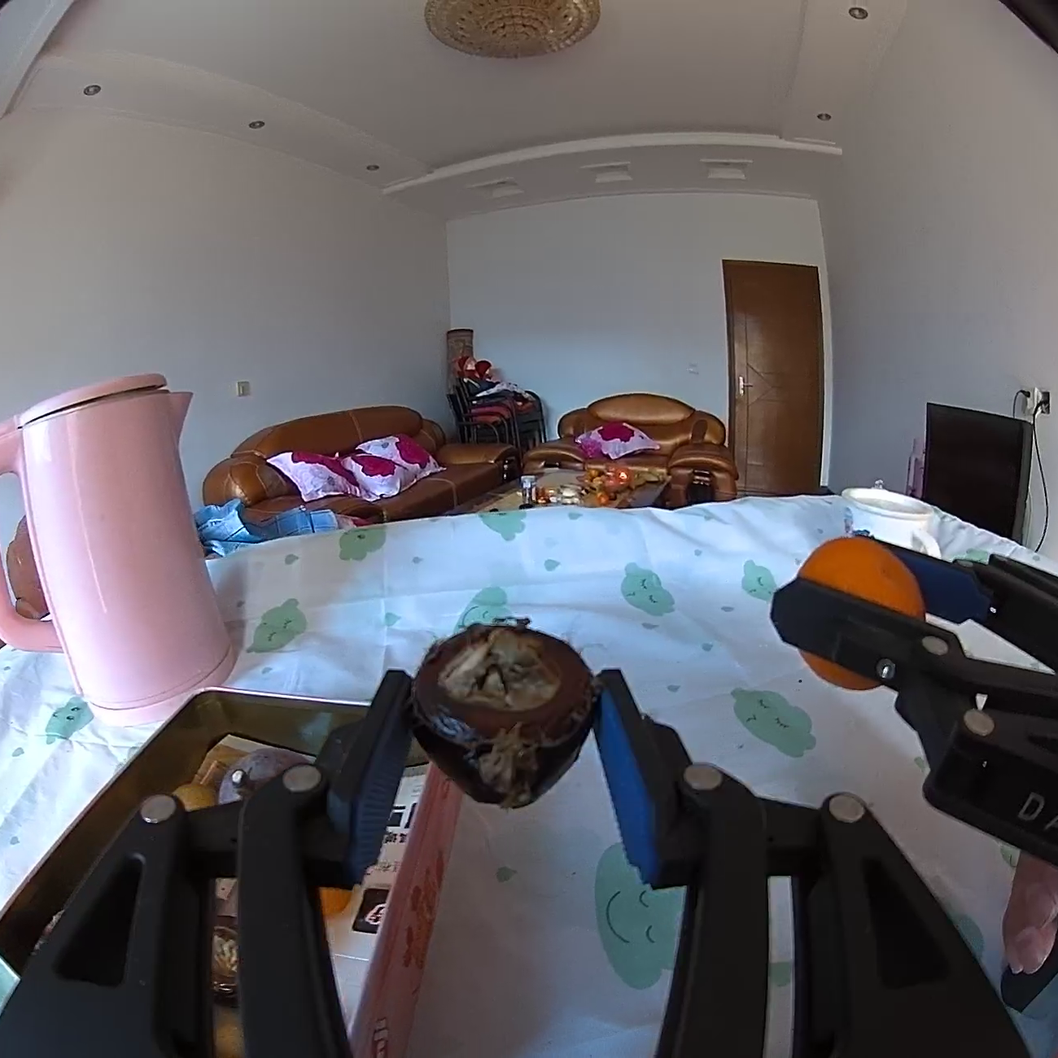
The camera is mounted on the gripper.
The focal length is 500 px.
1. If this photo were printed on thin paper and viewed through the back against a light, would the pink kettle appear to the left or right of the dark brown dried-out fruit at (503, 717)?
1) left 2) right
2)
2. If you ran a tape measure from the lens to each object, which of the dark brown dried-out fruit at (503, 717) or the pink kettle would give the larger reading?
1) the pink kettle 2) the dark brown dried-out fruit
1)
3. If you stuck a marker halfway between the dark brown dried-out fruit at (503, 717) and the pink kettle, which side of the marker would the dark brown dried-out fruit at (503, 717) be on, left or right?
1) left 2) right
2)
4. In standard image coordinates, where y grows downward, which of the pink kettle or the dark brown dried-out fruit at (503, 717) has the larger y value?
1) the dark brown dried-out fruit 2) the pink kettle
1)
